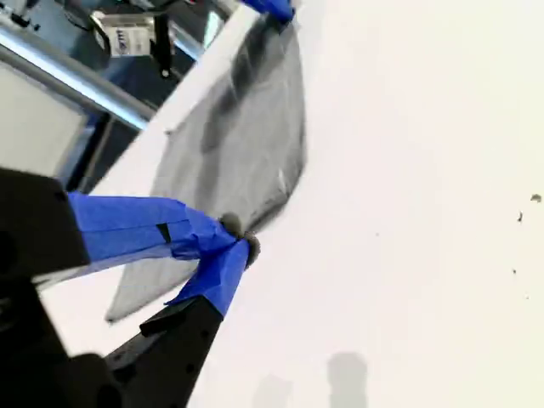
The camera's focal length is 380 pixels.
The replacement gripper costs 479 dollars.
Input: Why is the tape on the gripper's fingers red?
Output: It isn't red; it's blue.
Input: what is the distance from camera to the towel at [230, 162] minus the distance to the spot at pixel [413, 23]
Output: 11.2 cm
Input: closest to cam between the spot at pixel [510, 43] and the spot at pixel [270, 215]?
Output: the spot at pixel [510, 43]
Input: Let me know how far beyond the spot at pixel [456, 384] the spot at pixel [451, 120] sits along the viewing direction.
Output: 4.7 cm
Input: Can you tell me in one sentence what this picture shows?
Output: A black gripper with blue-taped fingers is at a piece of grey cloth on a white surface, with metal bars and other equipment in the background.
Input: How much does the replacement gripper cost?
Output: 479 dollars
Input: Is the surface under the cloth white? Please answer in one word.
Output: Yes
